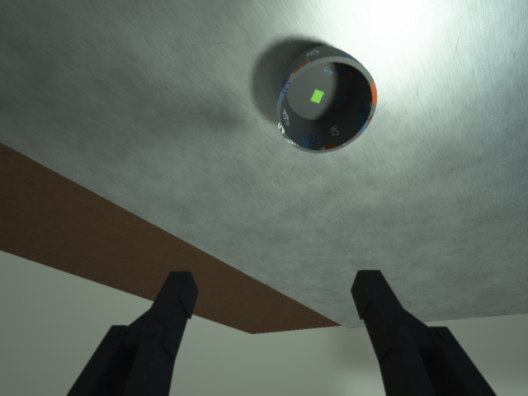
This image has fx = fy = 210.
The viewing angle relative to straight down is 47°.
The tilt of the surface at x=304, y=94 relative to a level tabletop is 0°.
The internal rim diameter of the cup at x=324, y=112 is 8 centimeters.
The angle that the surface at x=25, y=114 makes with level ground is 0°.
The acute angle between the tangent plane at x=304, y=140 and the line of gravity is 2°.
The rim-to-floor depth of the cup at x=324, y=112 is 6 centimeters.
